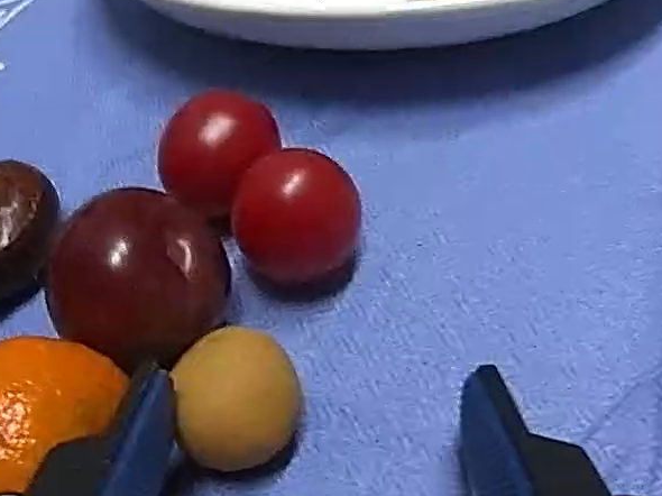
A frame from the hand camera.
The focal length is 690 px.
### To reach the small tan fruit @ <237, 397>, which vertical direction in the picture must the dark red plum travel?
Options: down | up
down

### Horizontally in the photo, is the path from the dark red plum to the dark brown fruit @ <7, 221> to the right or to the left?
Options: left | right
left

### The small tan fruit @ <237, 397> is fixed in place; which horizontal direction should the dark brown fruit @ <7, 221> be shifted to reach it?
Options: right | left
right

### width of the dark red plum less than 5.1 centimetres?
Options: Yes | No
Yes

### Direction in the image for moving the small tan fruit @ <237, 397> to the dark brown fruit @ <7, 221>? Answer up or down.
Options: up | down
up

